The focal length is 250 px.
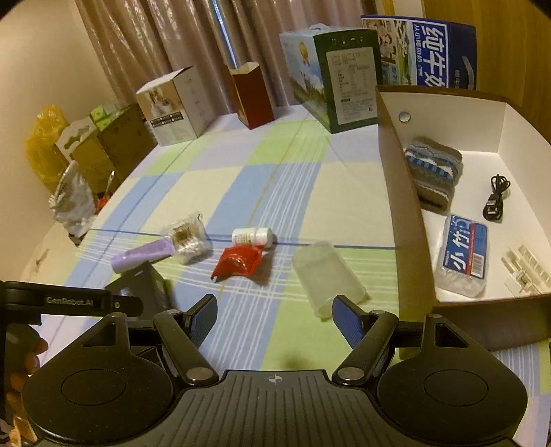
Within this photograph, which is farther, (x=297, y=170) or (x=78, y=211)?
(x=78, y=211)

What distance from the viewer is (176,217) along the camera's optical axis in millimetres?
420

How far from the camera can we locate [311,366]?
0.215 m

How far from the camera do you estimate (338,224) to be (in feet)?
1.047

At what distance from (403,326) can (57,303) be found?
0.601 ft

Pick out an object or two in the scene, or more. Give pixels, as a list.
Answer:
- brown storage box [406, 206]

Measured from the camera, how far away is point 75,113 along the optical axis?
1.248 meters

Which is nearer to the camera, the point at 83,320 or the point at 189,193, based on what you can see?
the point at 83,320

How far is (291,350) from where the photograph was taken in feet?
0.757

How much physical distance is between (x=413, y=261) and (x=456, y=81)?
390 mm

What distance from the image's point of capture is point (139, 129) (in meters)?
1.235

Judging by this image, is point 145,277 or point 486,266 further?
point 145,277

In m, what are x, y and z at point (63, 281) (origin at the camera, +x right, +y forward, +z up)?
(-0.435, 0.395, -0.089)

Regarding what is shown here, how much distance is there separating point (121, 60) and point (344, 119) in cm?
182.6

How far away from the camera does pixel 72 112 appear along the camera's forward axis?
4.018 ft

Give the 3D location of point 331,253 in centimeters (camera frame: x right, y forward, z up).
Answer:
(6.6, 29.4, -1.8)

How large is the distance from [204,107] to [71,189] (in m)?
0.831

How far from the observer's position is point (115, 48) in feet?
3.919
